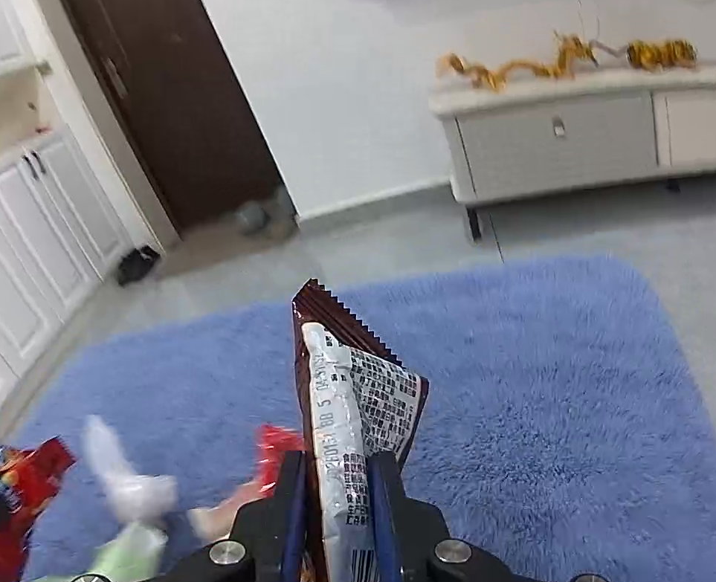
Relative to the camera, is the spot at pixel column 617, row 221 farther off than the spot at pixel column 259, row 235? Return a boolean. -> false
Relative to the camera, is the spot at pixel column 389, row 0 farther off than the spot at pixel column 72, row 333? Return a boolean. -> false
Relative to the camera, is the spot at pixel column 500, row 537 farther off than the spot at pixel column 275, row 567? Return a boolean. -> true
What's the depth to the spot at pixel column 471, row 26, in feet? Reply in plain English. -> Somewhere near 4.0 ft.
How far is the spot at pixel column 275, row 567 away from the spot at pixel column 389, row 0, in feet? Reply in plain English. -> Best guess: 4.9 ft.
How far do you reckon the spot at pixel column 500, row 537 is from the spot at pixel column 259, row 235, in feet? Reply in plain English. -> About 6.3 ft.
